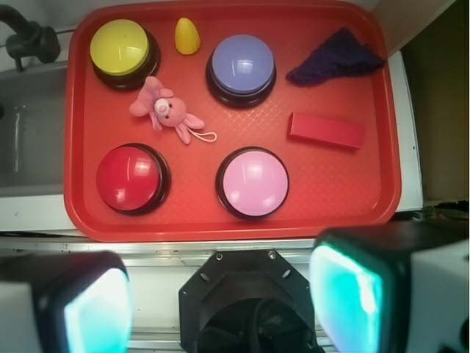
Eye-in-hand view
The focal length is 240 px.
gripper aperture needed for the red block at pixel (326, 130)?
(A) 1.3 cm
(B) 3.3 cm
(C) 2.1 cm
B
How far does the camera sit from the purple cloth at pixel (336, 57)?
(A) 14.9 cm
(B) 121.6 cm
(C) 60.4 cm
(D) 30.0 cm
D
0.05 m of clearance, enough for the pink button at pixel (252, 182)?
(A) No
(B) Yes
A
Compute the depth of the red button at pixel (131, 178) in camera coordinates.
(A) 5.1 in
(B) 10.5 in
B
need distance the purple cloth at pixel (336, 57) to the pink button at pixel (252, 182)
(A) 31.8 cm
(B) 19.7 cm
B
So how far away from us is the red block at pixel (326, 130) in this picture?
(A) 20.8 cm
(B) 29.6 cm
B
